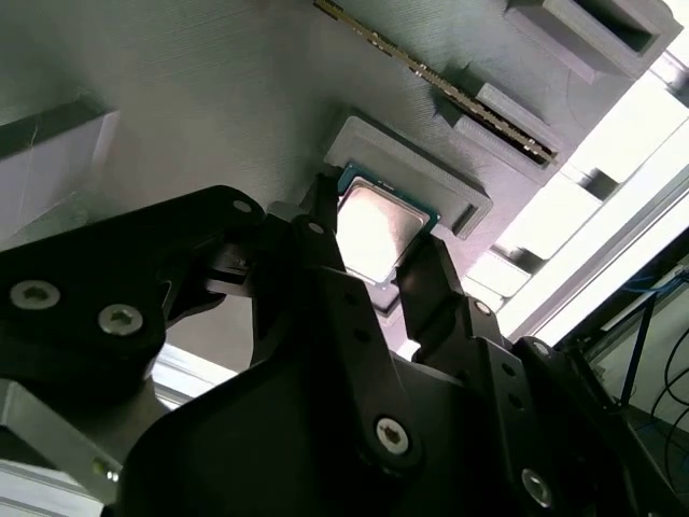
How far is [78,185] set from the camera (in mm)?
148

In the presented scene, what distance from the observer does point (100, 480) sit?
6.2 centimetres

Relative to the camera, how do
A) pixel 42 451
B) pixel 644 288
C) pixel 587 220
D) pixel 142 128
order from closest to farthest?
pixel 42 451
pixel 142 128
pixel 587 220
pixel 644 288

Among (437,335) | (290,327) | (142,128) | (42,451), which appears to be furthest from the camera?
(142,128)

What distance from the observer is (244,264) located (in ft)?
0.37

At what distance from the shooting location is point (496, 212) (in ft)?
0.53

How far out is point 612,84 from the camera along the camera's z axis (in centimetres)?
13.6

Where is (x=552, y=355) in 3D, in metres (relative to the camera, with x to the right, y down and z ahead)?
(0.056, 0.027, 0.114)

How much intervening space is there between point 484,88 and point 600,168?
0.07 metres

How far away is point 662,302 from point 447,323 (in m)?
1.20

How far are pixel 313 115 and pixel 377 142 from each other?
2.4 cm

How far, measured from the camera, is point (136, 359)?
66 millimetres

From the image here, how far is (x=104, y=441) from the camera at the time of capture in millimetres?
62

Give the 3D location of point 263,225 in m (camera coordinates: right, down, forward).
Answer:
(-0.022, -0.008, 0.117)

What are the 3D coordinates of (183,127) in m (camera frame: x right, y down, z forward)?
(-0.055, -0.044, 0.146)

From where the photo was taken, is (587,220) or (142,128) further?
(587,220)

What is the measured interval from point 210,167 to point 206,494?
0.12m

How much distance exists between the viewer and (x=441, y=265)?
0.14m

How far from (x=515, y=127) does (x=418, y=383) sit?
85 millimetres

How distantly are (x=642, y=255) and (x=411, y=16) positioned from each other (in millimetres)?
135

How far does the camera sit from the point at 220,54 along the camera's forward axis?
134 millimetres

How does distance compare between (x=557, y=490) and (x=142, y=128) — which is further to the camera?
(x=142, y=128)

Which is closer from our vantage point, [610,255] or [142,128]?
[142,128]
